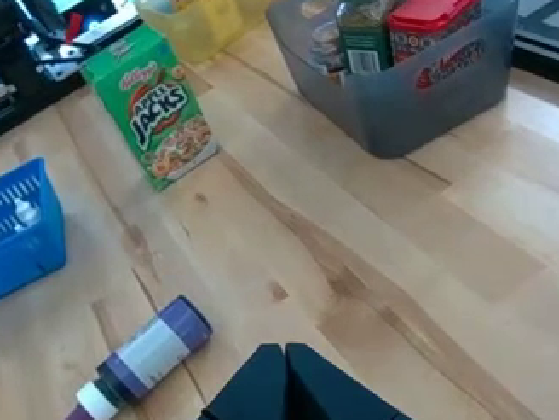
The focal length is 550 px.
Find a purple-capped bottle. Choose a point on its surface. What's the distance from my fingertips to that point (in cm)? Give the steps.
Where the fingertips would meet: at (298, 376), depth: about 10.9 cm
Purple-capped bottle: at (178, 332), depth: about 36.2 cm
Ahead = object depth - fingertip depth = 36.2 - 10.9 = 25.3 cm
Right of the fingertips: about -5.4 cm
Down from the fingertips: about 1.4 cm
Distance = sqrt(ahead^2 + right^2 + down^2) = sqrt(25.3^2 + (-5.4)^2 + 1.4^2) = 25.9 cm
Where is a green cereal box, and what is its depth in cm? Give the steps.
Position in the image: (135, 74)
Edges: (116, 44), (193, 166)
Apparent size = sqrt((193 - 116)^2 + (166 - 44)^2) = 144 px
True size: about 12.6 cm
Distance = focal length * true size / apparent size = 550 * 12.6 / 144 = 48.1 cm
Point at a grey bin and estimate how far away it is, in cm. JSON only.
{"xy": [392, 113], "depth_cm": 40.3}
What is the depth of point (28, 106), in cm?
74.8
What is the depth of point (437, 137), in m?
0.436
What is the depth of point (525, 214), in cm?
36.1
